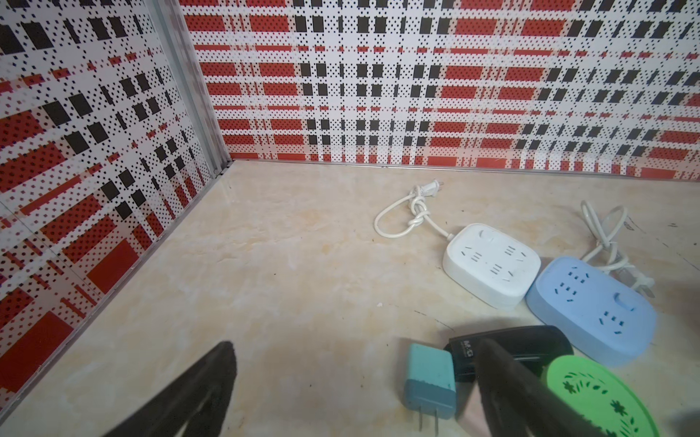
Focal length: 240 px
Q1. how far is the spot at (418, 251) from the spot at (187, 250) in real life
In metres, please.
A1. ~0.336m

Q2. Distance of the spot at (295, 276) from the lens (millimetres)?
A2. ~326mm

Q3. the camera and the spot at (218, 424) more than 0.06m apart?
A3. yes

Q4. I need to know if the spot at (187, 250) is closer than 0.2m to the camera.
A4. no

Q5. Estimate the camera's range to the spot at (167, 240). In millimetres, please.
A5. ~370mm

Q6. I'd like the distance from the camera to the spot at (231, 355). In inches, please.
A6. ~3.7in

